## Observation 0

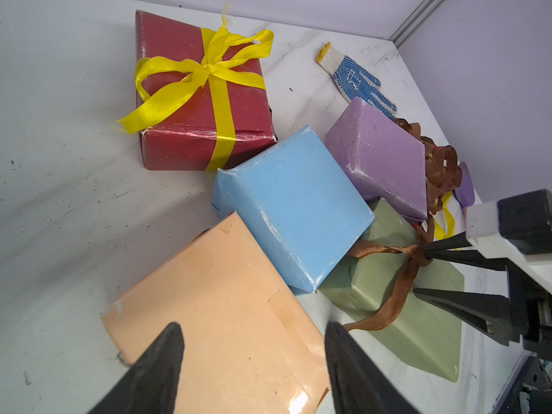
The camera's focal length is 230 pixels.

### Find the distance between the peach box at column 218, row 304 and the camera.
Around 0.19 m.

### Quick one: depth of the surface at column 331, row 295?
I'd say 0.29 m.

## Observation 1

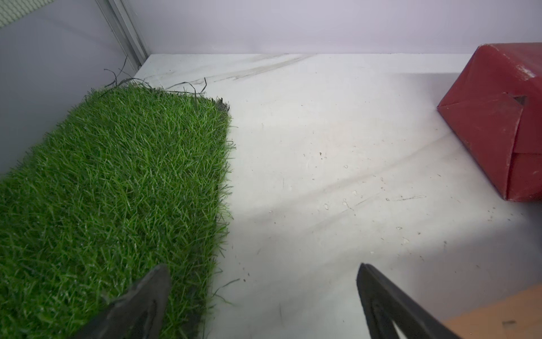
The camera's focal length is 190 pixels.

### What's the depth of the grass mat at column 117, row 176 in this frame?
Its depth is about 0.18 m.

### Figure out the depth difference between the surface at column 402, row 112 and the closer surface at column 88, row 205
0.09 m behind.

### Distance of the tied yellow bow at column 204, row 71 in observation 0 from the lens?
The tied yellow bow at column 204, row 71 in observation 0 sits about 0.22 m away.

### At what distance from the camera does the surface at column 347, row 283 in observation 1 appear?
I'd say 0.15 m.

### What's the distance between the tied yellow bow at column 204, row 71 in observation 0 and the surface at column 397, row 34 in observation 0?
Around 0.72 m.

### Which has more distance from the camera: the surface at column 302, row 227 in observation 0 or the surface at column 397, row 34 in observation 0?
Probably the surface at column 397, row 34 in observation 0.

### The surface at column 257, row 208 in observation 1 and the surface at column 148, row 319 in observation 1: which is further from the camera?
The surface at column 257, row 208 in observation 1 is the farther one.

